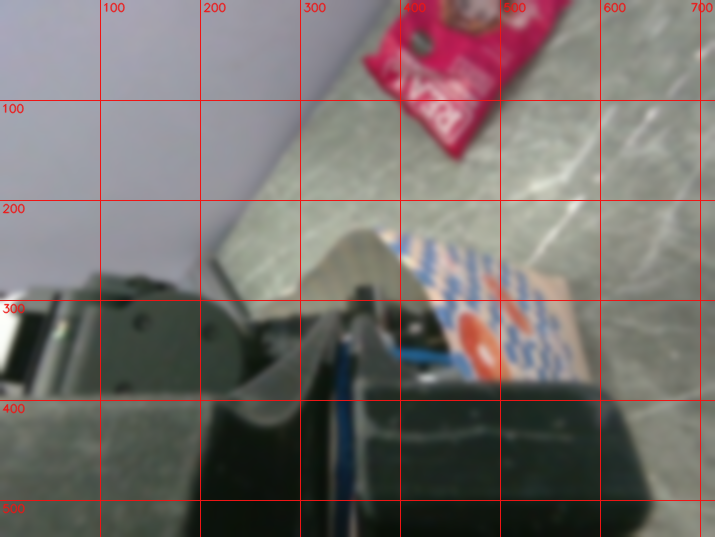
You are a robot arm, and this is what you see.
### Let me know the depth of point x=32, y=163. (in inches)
24.9 inches

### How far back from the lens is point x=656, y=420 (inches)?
15.1 inches

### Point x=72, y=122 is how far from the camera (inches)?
24.8 inches

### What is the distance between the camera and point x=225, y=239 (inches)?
34.9 inches

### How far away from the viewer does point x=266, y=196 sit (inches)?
32.1 inches

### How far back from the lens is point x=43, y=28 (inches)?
22.0 inches

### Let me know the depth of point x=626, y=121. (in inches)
18.6 inches

